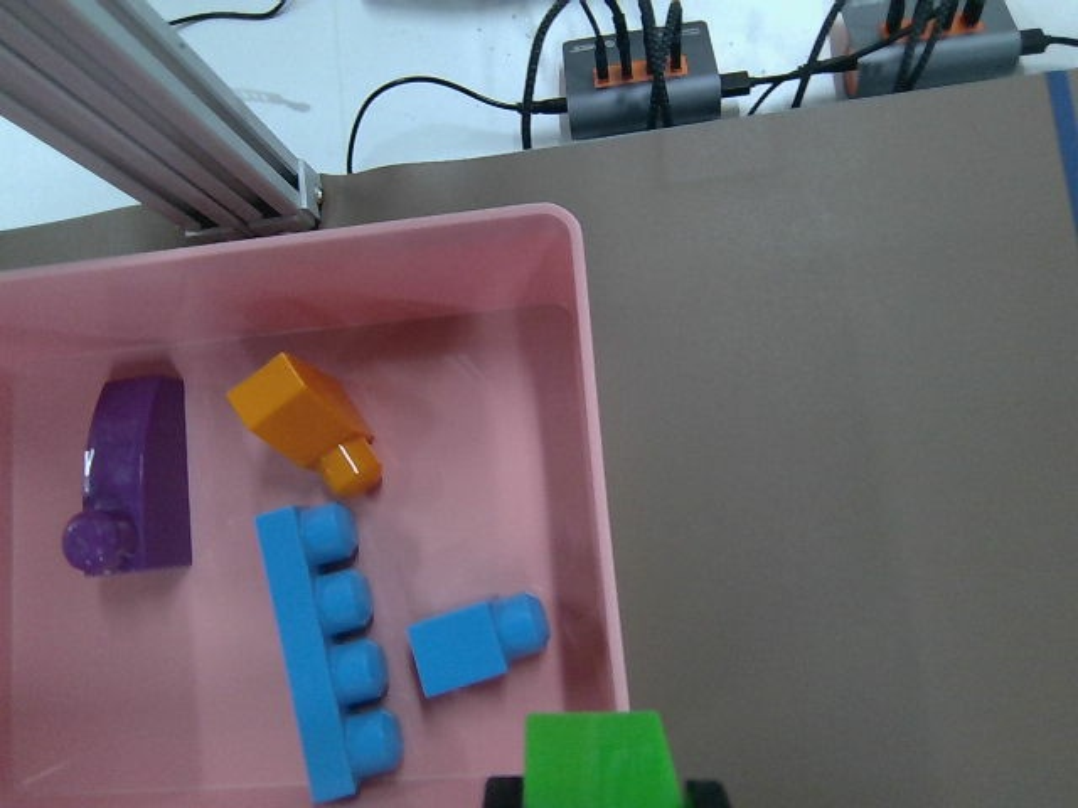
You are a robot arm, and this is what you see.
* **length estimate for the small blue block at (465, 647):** 5.9 centimetres
